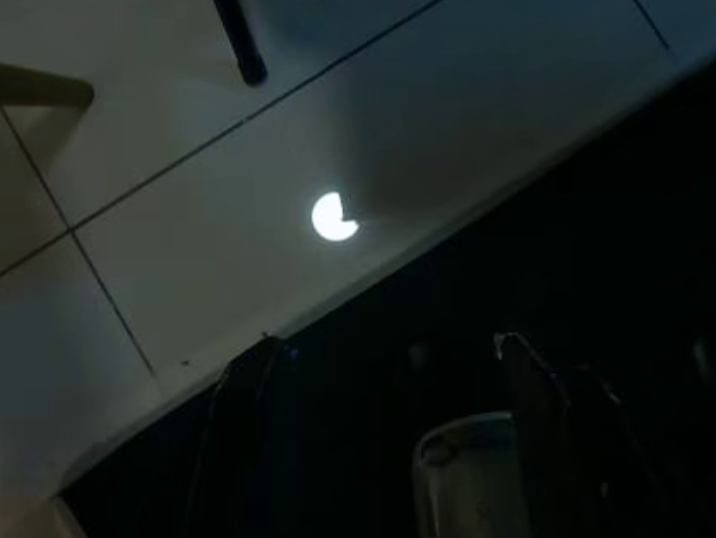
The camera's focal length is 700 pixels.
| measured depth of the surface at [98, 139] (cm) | 71.1 |
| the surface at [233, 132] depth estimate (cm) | 69.9 |
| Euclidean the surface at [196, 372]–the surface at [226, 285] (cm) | 9.4 |
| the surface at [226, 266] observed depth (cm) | 70.7 |
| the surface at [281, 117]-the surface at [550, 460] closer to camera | surface at [550, 460] |
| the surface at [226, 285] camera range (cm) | 70.6 |
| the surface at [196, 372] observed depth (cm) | 70.4 |
